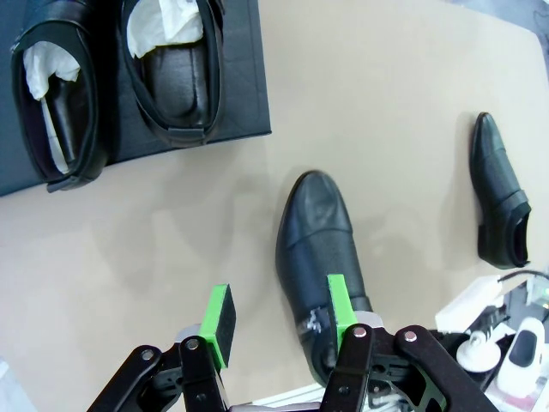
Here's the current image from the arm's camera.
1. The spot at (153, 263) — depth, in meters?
I'd say 0.358 m.
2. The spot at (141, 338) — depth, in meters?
I'd say 0.368 m.
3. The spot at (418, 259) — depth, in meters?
I'd say 0.456 m.
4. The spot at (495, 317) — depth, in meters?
I'd say 0.188 m.
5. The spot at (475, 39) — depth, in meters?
I'd say 0.427 m.
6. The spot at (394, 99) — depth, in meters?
I'd say 0.402 m.
